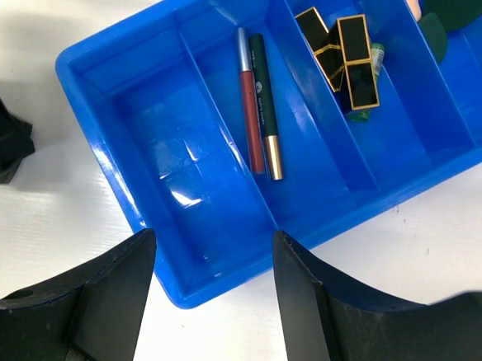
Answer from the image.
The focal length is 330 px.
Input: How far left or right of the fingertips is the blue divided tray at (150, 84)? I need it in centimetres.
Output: left: 6.4 cm
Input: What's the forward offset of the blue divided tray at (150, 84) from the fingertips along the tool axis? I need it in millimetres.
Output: approximately 187 mm
